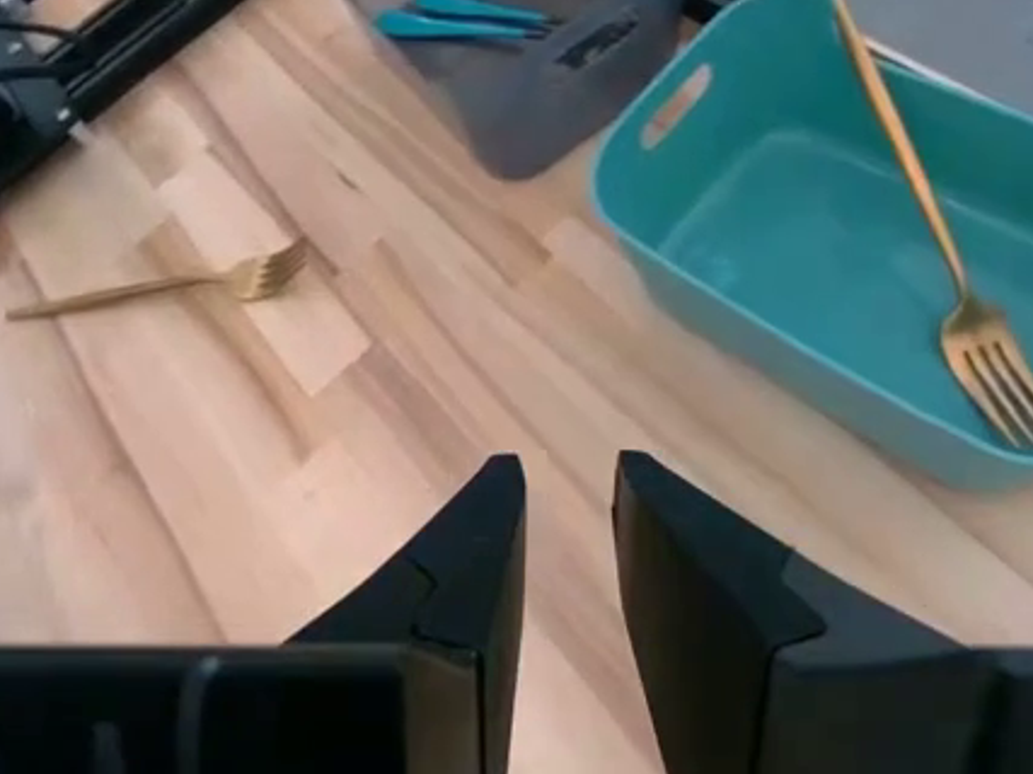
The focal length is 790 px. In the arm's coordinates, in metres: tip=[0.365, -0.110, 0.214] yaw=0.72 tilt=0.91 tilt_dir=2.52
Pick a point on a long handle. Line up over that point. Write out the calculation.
Long handle: at (939, 233)
Spot straight below the gripper: (701, 678)
Gap right in the picture: about 0.116 m
Gap up in the picture: about 0.158 m
Picture right, in the arm's axes = (cos(yaw), sin(yaw)) = (cos(0.72), sin(0.72)) = (0.752, 0.659)
Picture up, in the arm's axes = (-sin(yaw), cos(yaw)) = (-0.659, 0.752)
Move = gap right * picture right + gap up * picture up = 0.116 * (0.752, 0.659) + 0.158 * (-0.659, 0.752) = (-0.017, 0.195) m
Goal = tip + move = (0.365, -0.110) + (-0.017, 0.195) = (0.348, 0.085) m
Length of the move = sqrt((-0.017)^2 + 0.195^2) = 0.196 m
Lined up already (within 0.02 m)? 0.196 >= 0.02, so no
